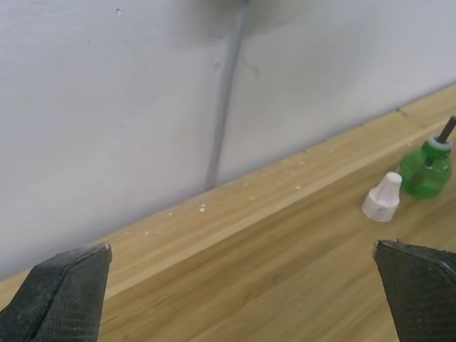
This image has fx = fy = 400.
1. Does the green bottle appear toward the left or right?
right
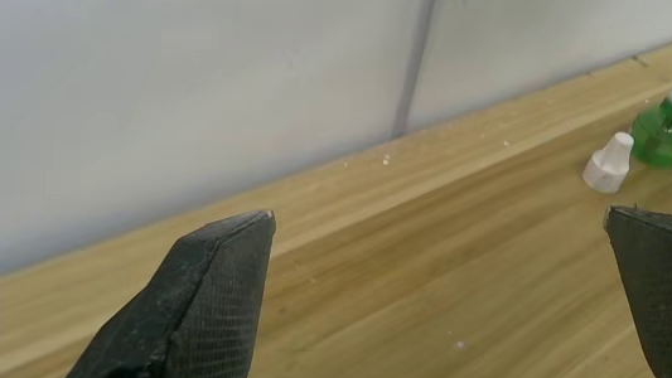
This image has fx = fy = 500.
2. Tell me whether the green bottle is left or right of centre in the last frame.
right
